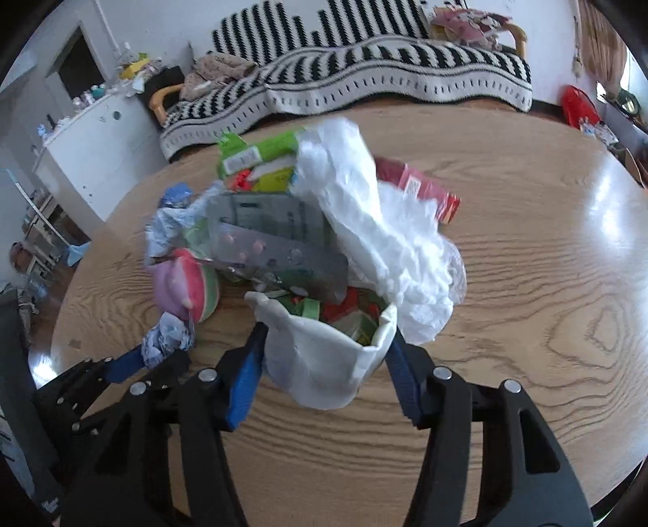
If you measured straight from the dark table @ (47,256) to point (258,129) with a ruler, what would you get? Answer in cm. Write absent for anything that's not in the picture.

absent

What's the camera depth reading for point (491,306)? Answer in cm.

14 centimeters.

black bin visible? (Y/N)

N.

